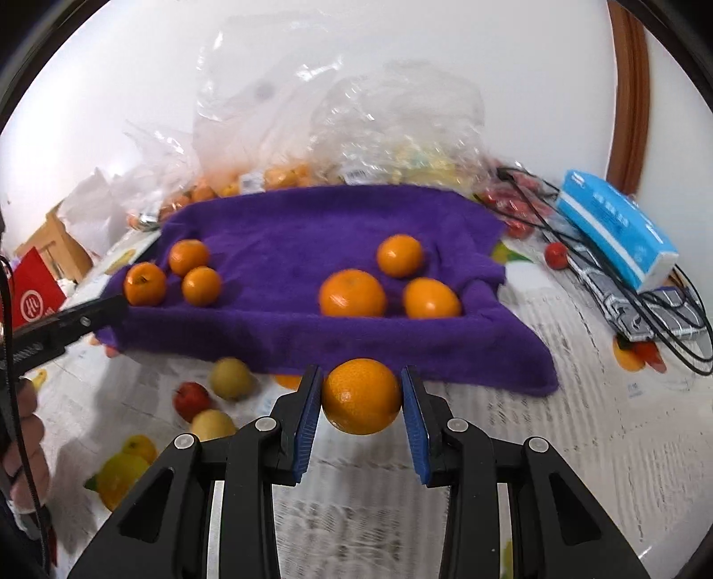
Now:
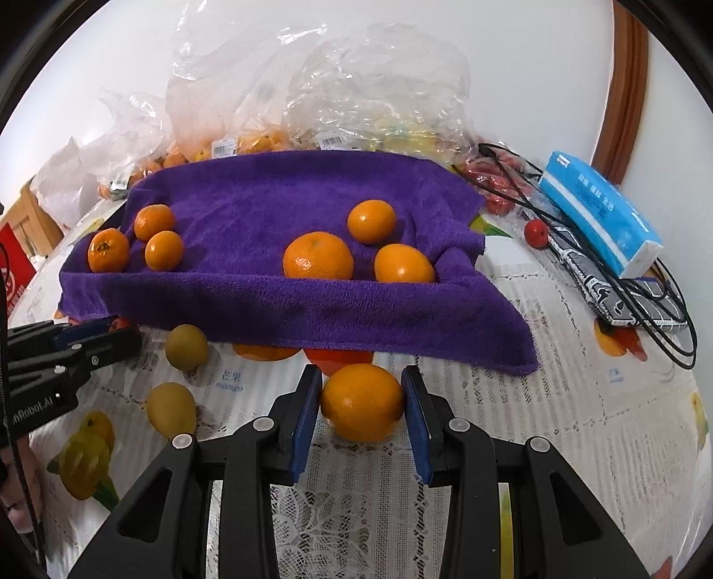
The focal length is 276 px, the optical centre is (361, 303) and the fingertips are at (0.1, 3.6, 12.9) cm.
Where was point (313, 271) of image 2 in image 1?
[349, 308]
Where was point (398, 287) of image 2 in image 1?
[428, 322]
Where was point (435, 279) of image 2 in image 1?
[461, 312]
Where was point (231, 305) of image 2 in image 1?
[271, 340]
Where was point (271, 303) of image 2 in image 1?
[310, 339]
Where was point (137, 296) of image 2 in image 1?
[178, 330]
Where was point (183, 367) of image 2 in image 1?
[226, 396]
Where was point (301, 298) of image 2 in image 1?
[339, 334]
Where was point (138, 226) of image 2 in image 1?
[174, 260]
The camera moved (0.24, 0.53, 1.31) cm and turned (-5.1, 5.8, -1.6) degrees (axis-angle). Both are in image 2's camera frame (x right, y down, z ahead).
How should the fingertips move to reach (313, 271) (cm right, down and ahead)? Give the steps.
Same point in image 1: (349, 308)
Lens distortion: small
With the camera's turn undone = (349, 308) rotated by (5.1, -5.8, 1.6) degrees = (321, 283)
Parallax in y = 283 - 271 = 12 px
Pixels from centre = 283 - 303 = -20 px
Depth = (focal length * move down - pixels from centre * move ahead) / parallax = (276 * 0.53 - (-20) * 1.31) / 12 = (146.28 - (-26.2)) / 12 = 172.48 / 12 = 14.4 cm
Right of the camera = (x - centre x) * depth / focal length = (313 - 361) * 14.4 / 276 = -2.5 cm
Down from the camera = (y - centre y) * depth / focal length = (271 - 303) * 14.4 / 276 = -1.7 cm
Offset = (right, down, depth) - fingertips = (-2.5, -1.7, 14.4) - (0.1, 3.6, 12.9) = (-2.6, -5.3, 1.5) cm
Between the fingers? no
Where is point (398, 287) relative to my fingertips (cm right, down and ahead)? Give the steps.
Same point in image 1: (428, 322)
Lens distortion: too large to triangulate
Estimated depth ≈ 12.3 cm
Right of the camera = (x - centre x) * depth / focal length = (398 - 361) * 12.3 / 276 = 1.6 cm
Down from the camera = (y - centre y) * depth / focal length = (287 - 303) * 12.3 / 276 = -0.7 cm
Offset = (right, down, depth) - fingertips = (1.6, -0.7, 12.3) - (0.1, 3.6, 12.9) = (1.5, -4.3, -0.6) cm
Between the fingers? no
